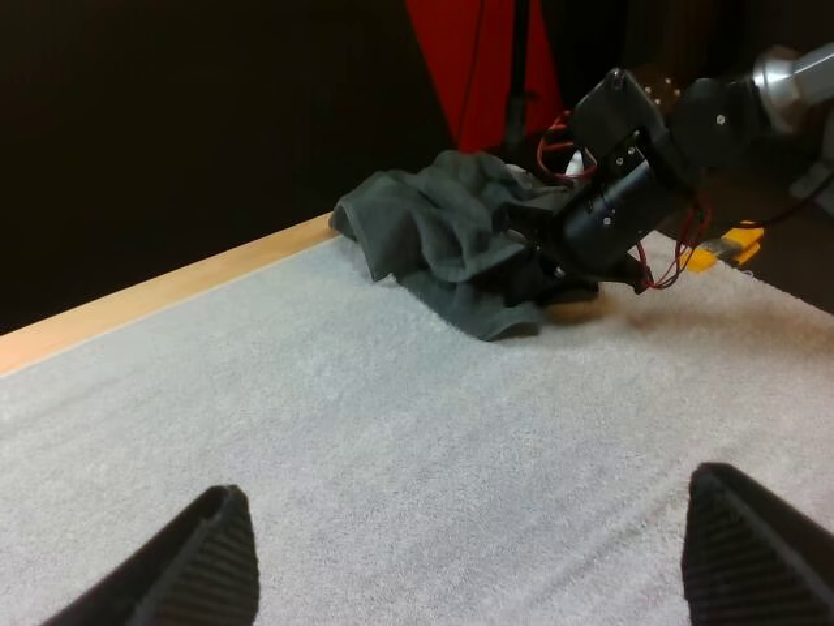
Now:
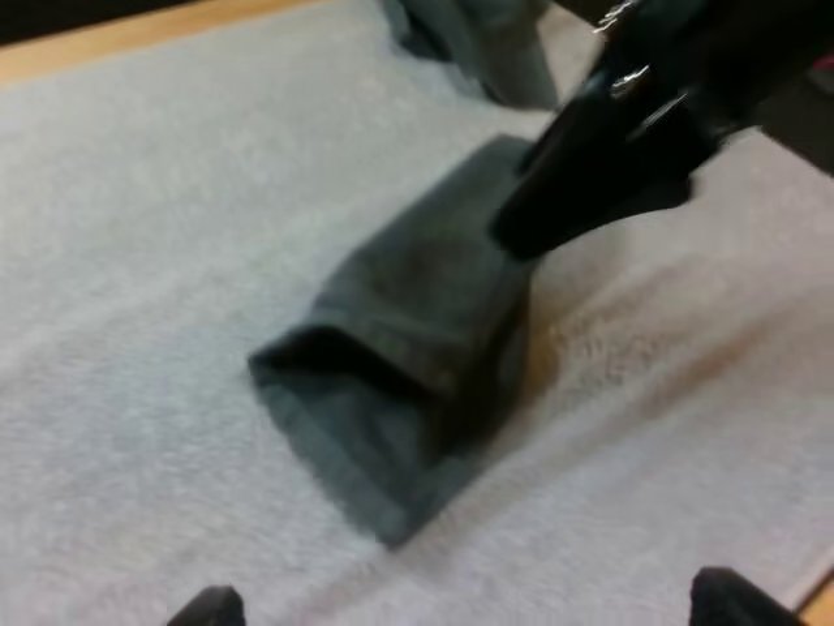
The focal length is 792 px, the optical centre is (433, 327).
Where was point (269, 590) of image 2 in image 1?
out of view
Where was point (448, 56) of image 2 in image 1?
[497, 332]
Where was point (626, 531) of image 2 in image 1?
out of view
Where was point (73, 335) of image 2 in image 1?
out of view
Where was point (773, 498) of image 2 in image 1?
out of view
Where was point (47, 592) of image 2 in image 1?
out of view
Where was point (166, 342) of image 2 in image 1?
out of view
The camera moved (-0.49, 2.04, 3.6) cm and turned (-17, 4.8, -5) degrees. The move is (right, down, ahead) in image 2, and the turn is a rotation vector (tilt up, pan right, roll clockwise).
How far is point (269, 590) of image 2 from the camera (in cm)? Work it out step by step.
In image 1: out of view, so can't triangulate
Depth by eye ~ 38.4 cm
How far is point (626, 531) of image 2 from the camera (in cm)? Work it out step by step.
In image 1: out of view, so can't triangulate
Depth by eye ~ 42.8 cm
